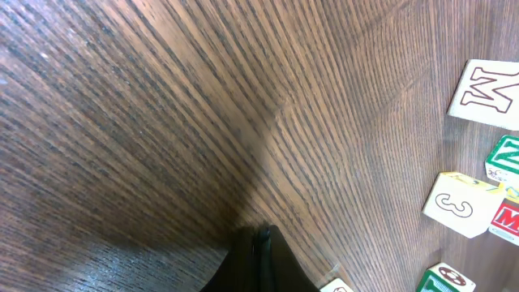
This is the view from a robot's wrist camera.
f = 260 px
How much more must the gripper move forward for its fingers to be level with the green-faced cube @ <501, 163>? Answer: 11 centimeters
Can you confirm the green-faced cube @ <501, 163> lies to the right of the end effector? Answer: Yes
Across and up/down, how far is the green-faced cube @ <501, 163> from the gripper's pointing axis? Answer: 19 centimeters to the right, then 3 centimeters down
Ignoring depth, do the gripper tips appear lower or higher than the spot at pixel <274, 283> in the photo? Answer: Higher
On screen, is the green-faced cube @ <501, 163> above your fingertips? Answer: Yes
